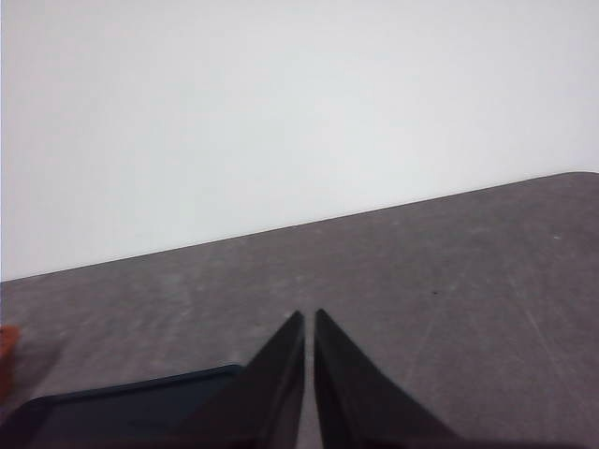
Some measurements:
### Say how far the tray at [121, 406] is from point [80, 399]. Tell me briefly.
Just about 2.2 inches.

### Please report the distance between the lens and point [102, 273]. Tell me briefly.
Roughly 29.4 inches from the viewpoint.

### Based on this photo, what's the distance between point [22, 278] and point [465, 279]? Answer in a sentence.
I'd say 30.7 inches.

### Would you say point [530, 207] or point [22, 278] is farther from the camera? Tell me briefly.
Probably point [22, 278].

### depth of the tray at [121, 406]
Answer in a sentence.
That's 17.3 inches.

### What's the as-the-crow-flies distance from point [102, 273] to point [138, 255]? Tell me briefly.
Best guess: 2.7 inches.

